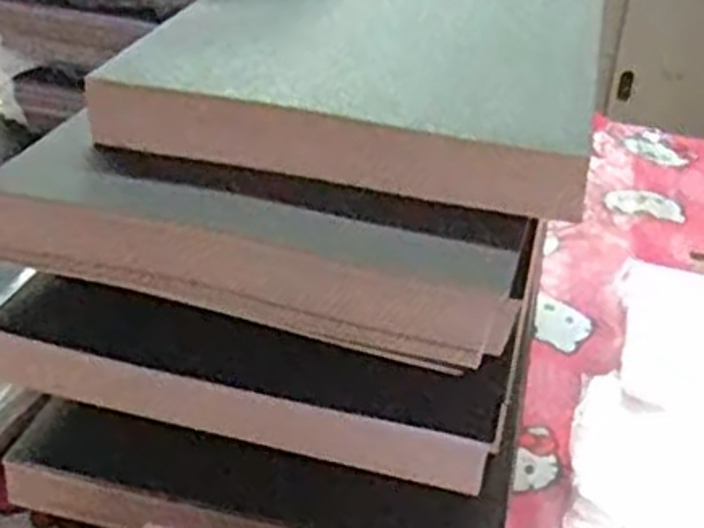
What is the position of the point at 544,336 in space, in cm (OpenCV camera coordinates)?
(15.0, 5.6, 79.7)

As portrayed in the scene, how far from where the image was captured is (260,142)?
52.3cm

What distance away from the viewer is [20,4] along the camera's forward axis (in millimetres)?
955

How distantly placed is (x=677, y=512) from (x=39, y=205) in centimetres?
40.5

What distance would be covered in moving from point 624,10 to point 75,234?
5.979ft

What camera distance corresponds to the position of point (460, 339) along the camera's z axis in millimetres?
453

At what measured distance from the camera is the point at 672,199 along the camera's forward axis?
3.300 ft

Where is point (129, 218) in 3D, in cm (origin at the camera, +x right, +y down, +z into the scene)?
(-10.5, -2.1, 48.4)

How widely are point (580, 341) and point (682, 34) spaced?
1481mm

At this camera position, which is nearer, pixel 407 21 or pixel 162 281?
pixel 162 281

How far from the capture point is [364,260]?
47.6cm

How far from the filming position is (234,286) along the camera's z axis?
473 millimetres

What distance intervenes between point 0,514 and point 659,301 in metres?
0.517

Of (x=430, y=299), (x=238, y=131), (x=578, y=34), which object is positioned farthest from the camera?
(x=578, y=34)

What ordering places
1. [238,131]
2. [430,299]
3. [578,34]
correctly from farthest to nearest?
[578,34], [238,131], [430,299]

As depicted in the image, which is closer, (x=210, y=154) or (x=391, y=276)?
(x=391, y=276)

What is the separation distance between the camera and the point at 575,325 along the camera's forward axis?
0.801 metres

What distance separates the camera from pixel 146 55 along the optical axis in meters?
0.557

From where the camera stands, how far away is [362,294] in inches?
18.40

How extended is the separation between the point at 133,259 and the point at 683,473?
0.377 m

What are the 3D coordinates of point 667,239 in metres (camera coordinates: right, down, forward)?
(0.292, -0.022, 0.953)

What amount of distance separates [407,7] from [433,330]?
29.8 centimetres

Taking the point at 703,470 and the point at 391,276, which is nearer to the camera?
the point at 391,276
